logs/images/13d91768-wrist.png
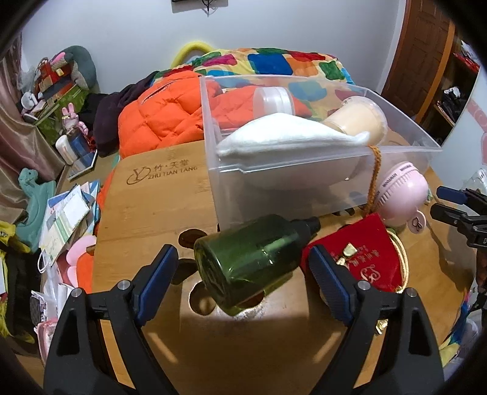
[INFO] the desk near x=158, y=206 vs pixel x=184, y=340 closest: pixel x=184, y=340
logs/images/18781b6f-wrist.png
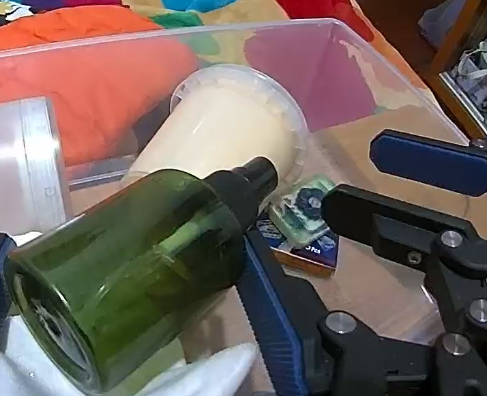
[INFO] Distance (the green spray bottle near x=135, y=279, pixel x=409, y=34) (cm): 193
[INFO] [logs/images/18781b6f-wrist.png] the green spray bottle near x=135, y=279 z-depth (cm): 9
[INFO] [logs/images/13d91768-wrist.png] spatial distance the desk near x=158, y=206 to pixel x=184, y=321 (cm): 10
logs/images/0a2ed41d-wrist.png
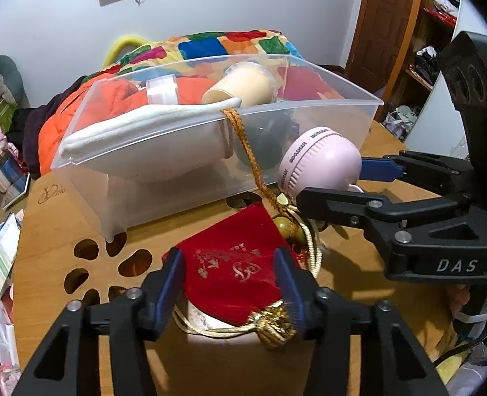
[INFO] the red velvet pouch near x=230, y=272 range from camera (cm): 11
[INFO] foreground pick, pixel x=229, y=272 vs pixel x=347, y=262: pixel x=229, y=272
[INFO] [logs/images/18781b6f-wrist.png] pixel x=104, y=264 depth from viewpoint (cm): 8
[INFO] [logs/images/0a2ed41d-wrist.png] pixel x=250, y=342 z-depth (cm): 10
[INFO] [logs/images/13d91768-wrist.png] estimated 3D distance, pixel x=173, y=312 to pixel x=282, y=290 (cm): 8
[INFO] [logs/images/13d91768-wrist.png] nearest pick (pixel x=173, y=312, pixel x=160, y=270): pixel x=160, y=270
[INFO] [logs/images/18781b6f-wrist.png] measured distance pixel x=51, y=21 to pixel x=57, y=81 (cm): 15
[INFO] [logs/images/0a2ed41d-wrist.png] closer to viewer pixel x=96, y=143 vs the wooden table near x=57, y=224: pixel x=96, y=143
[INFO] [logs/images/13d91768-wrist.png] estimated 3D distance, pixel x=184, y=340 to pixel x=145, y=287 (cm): 6
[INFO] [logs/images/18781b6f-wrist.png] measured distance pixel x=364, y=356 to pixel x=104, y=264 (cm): 6
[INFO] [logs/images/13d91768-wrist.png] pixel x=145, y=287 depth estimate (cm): 7
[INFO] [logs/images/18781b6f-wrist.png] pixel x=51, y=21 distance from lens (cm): 27
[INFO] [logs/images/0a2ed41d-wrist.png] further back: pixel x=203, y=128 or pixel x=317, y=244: pixel x=317, y=244
